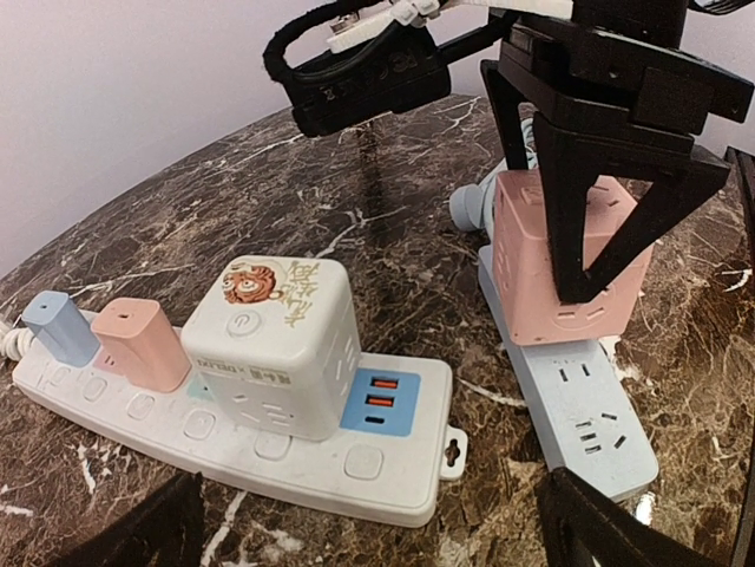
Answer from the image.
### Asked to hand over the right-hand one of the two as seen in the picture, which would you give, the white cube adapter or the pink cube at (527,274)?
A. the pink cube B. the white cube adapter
A.

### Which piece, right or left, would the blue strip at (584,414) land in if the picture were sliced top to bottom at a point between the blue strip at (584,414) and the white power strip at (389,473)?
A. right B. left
A.

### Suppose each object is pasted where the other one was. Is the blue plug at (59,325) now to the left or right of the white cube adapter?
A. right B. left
A.

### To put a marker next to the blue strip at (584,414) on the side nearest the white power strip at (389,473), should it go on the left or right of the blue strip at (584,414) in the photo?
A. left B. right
A.

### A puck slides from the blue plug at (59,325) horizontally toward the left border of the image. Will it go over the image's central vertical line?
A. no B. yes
A.

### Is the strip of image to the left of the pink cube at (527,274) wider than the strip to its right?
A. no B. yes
B.

